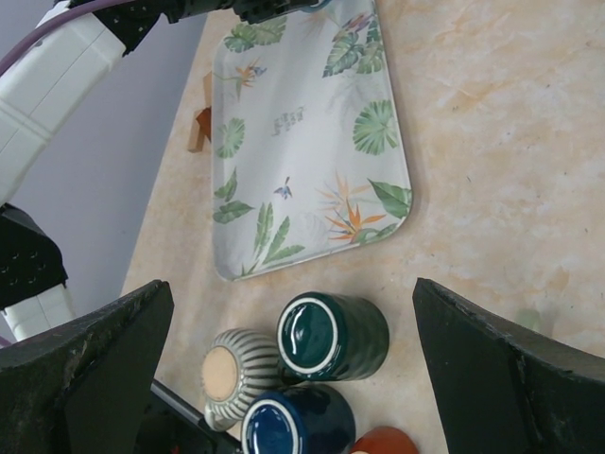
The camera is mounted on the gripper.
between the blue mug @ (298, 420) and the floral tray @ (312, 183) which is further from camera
the floral tray
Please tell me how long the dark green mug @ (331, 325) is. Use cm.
about 11.3 centimetres
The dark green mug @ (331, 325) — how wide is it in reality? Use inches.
about 3.1 inches
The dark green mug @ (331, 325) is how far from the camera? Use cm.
about 36.9 centimetres
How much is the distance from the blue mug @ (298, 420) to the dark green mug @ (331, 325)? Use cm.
about 9.1 centimetres
